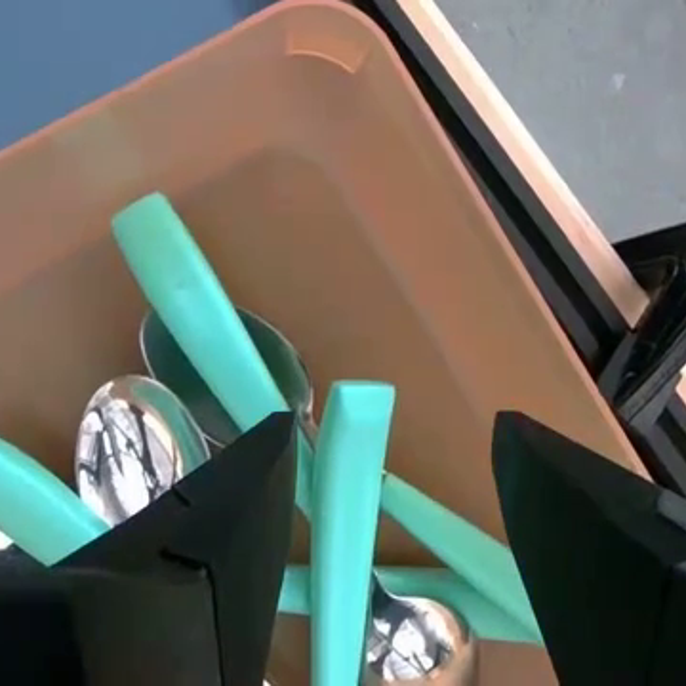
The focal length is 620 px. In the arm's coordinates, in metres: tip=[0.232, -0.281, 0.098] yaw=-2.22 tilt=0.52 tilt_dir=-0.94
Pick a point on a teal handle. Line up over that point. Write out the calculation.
Teal handle: pixel (349, 515)
Spot straight below the gripper: (352, 442)
Offset right in the image ~ 0.002 m
Offset up in the image ~ -0.020 m
Image right, in the arm's axes = (cos(yaw), sin(yaw)) = (cos(-2.22), sin(-2.22)) = (-0.605, -0.797)
Image up, in the arm's axes = (-sin(yaw), cos(yaw)) = (0.797, -0.605)
Move = offset right * image right + offset up * image up = 0.002 * (-0.605, -0.797) + (-0.020) * (0.797, -0.605) = (-0.017, 0.011) m
Goal = tip + move = (0.232, -0.281) + (-0.017, 0.011) = (0.215, -0.270) m
Length of the move = sqrt((-0.017)**2 + 0.011**2) = 0.02025 m
Lined up already (within 0.02 m)? 0.02025 >= 0.02, so no
